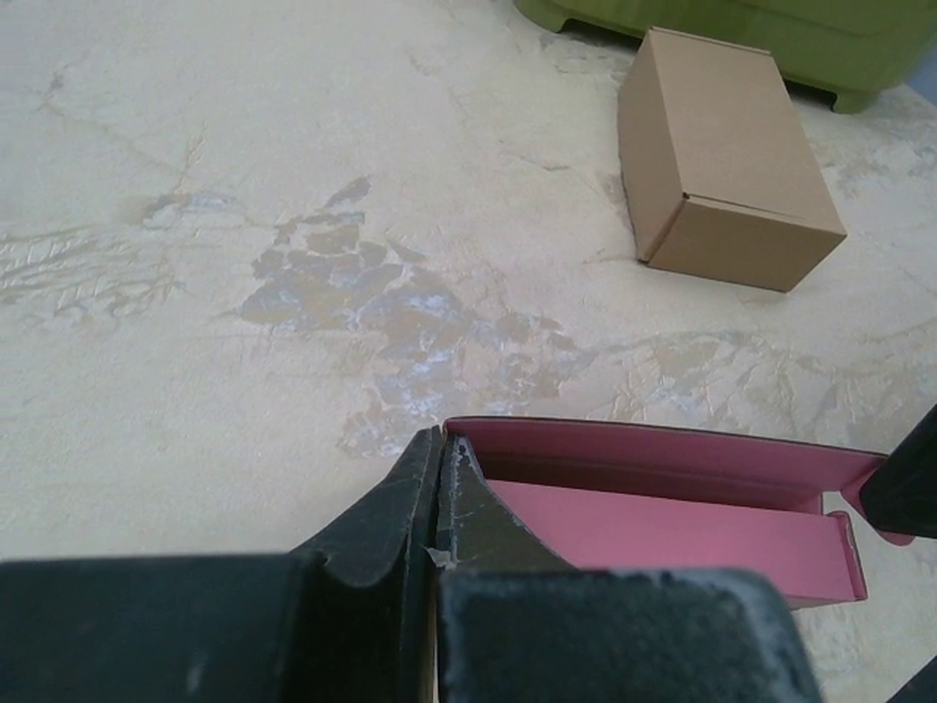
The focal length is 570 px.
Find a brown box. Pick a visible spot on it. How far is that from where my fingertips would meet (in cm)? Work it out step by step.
Where the fingertips would meet: pixel (446, 450), depth ≈ 14.8 cm
Brown box: pixel (725, 154), depth ≈ 31.7 cm
Ahead = object depth − fingertip depth = 31.7 − 14.8 = 16.9 cm
Right of the fingertips ≈ 14.6 cm
Down from the fingertips ≈ -13.7 cm
Total distance = √(ahead² + right² + down²) = √(16.9² + 14.6² + (-13.7)²) = 26.2 cm
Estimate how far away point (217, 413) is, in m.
0.237
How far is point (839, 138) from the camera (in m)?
0.453
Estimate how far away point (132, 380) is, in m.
0.239
